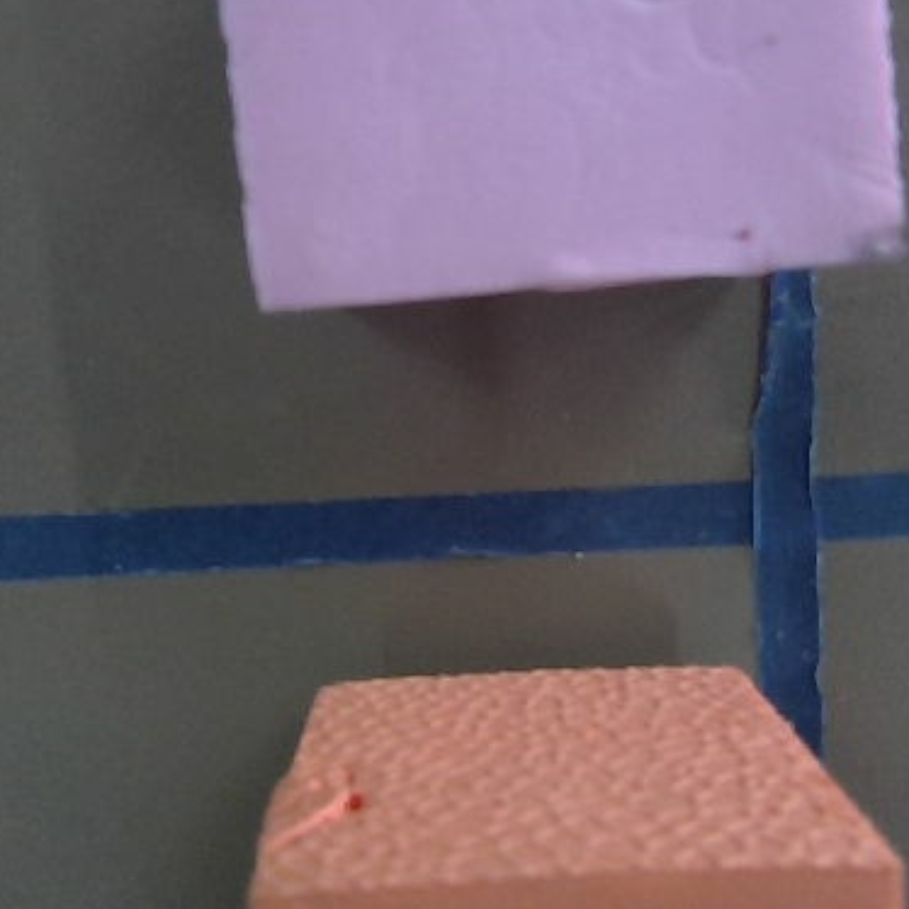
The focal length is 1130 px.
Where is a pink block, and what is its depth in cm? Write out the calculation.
Position in the image: (555, 32)
Opposite edges: (228, 51), (888, 4)
Size in pixels = √((888 − 228)² + (51 − 4)²) = 662 px
Actual size ≈ 6.2 cm
Distance from the camera = focal length × actual size / size in pixels = 1130 × 6.2 / 662 = 10.6 cm
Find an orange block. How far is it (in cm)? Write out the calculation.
Position in the image: (572, 810)
Opposite edges: (266, 811), (861, 811)
Size in pixels = 861 − 266 = 595 px
Actual size ≈ 5.9 cm
Distance from the camera = focal length × actual size / size in pixels = 1130 × 5.9 / 595 = 11.2 cm
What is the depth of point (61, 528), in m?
0.169
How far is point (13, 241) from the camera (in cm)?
16.5
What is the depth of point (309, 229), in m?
0.108
